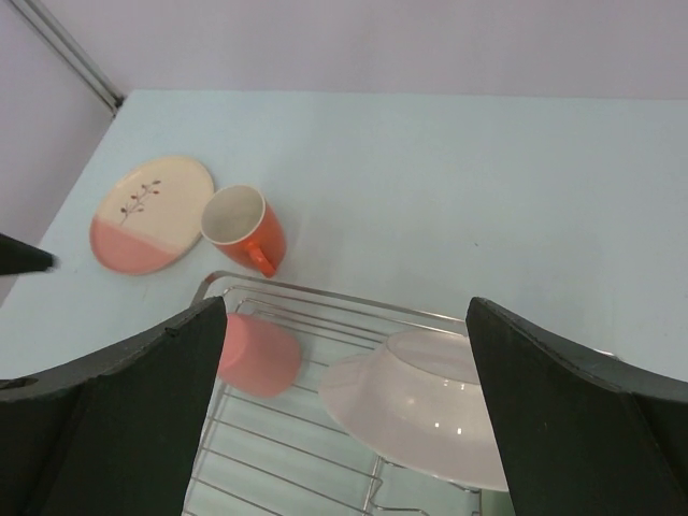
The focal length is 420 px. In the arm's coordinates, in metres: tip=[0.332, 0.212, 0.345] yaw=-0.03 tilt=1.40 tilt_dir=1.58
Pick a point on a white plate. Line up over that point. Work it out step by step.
White plate: pixel (430, 406)
Spot straight below the gripper: (402, 394)
Offset right in the picture: about 0.017 m
Offset up in the picture: about -0.009 m
Picture right, in the arm's axes = (cos(yaw), sin(yaw)) = (cos(-0.03), sin(-0.03)) = (1.000, -0.030)
Picture up, in the arm's axes = (-sin(yaw), cos(yaw)) = (0.030, 1.000)
Move = offset right * picture right + offset up * picture up = 0.017 * (1.000, -0.030) + (-0.009) * (0.030, 1.000) = (0.017, -0.010) m
New position = tip + move = (0.332, 0.212) + (0.017, -0.010) = (0.349, 0.202) m
Distance to move = sqrt(0.017^2 + (-0.010)^2) = 0.01972 m
Lined up before the move (within 0.02 m)? 0.01972 < 0.02, so yes
